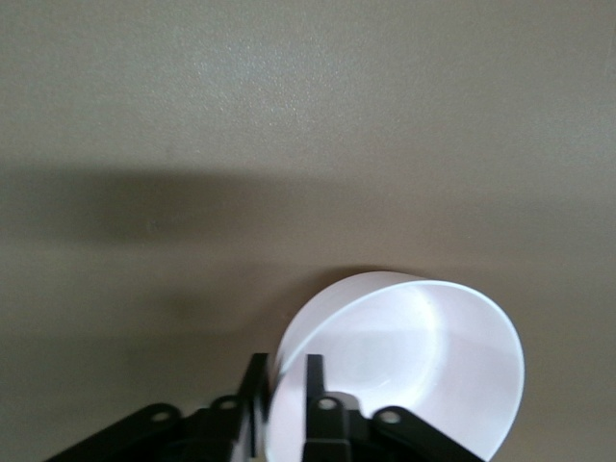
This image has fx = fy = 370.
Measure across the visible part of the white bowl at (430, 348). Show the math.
Physical size ≈ 10.8 cm
Opposite edges: (277, 367), (523, 364)
Size in pixels = √((523 - 277)² + (367 - 364)²) = 246 px
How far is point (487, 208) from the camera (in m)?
0.192
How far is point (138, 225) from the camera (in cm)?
15.6
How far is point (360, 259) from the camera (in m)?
0.183
